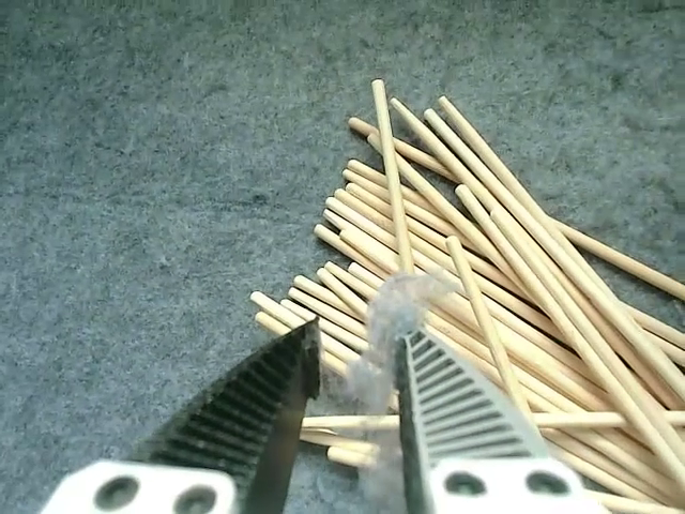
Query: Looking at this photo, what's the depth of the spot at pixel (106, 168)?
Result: Roughly 266 millimeters.
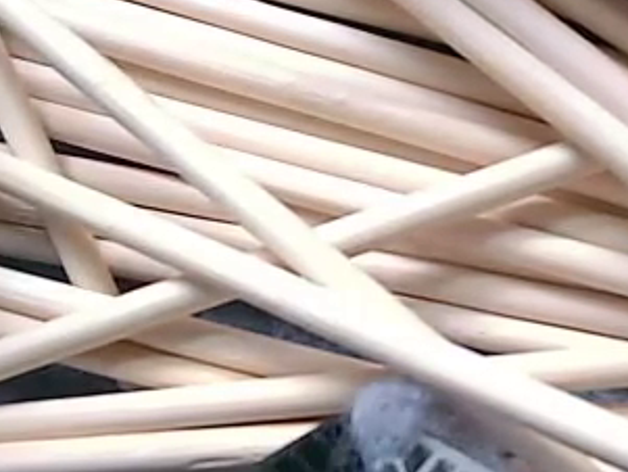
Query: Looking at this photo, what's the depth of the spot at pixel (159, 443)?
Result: Roughly 129 millimeters.
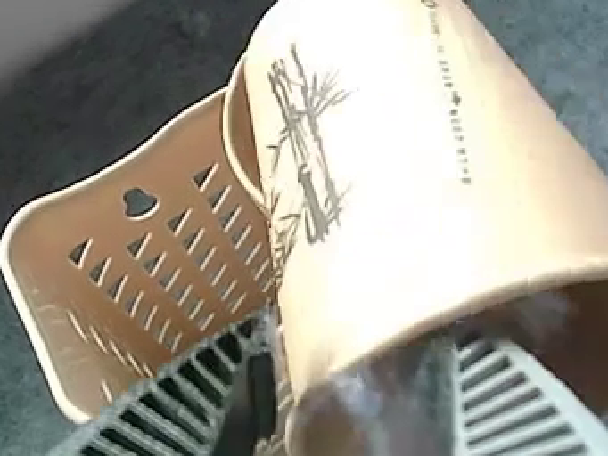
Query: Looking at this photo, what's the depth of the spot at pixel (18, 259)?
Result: Roughly 233 millimeters.
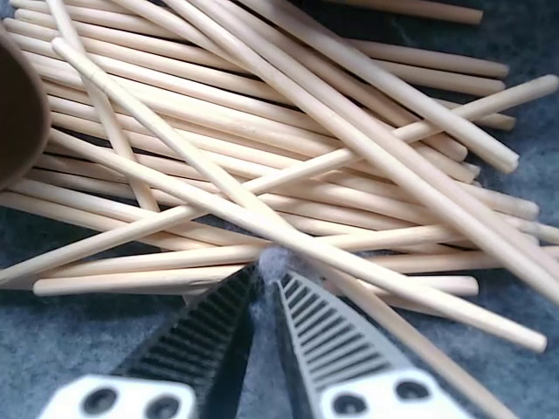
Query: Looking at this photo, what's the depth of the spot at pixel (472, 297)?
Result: Roughly 128 millimeters.
